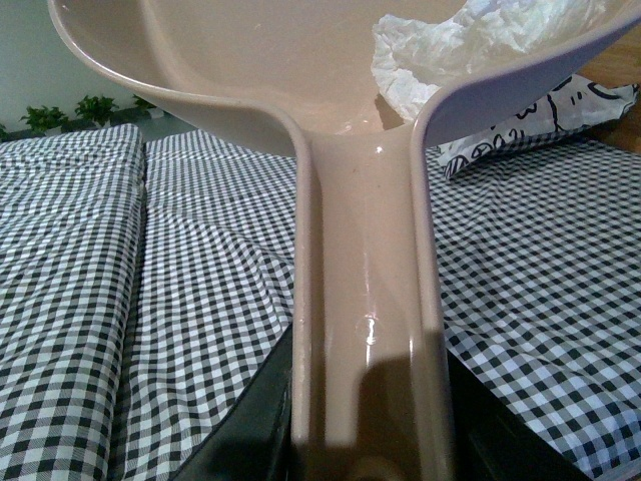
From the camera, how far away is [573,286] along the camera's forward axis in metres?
0.53

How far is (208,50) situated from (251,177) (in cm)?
84.5

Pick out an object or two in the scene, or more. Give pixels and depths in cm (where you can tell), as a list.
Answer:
- dustpan [299,70]: 17.9 cm
- trash [470,46]

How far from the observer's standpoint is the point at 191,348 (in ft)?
1.71

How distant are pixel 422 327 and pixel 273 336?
46.5 centimetres

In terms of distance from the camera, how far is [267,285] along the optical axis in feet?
1.97

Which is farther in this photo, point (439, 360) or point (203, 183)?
point (203, 183)

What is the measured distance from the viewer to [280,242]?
726mm

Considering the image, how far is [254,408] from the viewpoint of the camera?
6.6cm

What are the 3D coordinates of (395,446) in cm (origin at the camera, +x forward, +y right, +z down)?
(7.1, 1.3, 3.6)

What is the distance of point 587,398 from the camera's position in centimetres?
39.0

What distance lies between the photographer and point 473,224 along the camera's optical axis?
69.8 cm

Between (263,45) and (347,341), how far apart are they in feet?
0.52

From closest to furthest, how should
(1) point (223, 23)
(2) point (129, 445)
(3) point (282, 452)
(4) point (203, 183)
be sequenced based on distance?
(3) point (282, 452) < (1) point (223, 23) < (2) point (129, 445) < (4) point (203, 183)

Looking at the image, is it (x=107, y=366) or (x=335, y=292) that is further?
(x=107, y=366)

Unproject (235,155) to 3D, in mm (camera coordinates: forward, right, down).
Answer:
(1195, -252, -269)

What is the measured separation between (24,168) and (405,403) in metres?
1.29

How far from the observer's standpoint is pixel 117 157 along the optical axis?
109.2 cm
